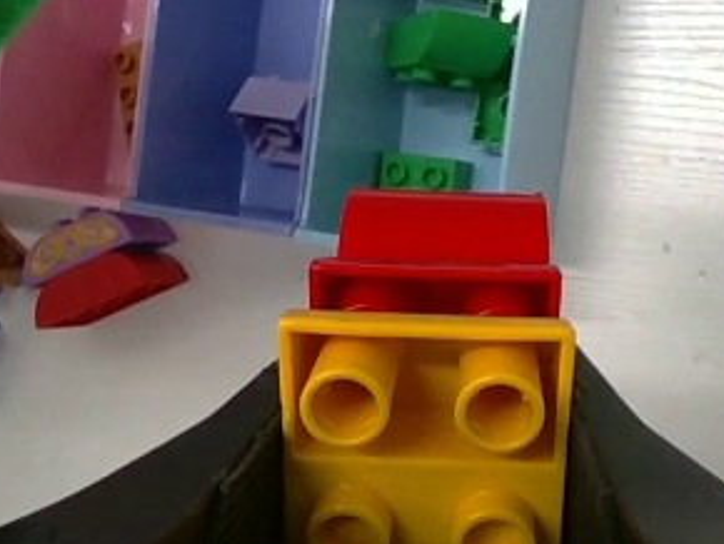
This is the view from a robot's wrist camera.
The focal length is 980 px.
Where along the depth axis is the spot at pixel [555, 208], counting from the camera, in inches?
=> about 15.0 in
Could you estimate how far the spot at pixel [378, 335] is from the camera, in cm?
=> about 11.1 cm
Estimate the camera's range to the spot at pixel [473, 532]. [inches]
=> about 4.5 in
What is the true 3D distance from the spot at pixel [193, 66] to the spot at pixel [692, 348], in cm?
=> about 22.7 cm
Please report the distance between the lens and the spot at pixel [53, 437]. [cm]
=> about 49.6 cm
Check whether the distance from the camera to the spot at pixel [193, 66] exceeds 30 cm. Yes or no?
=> yes
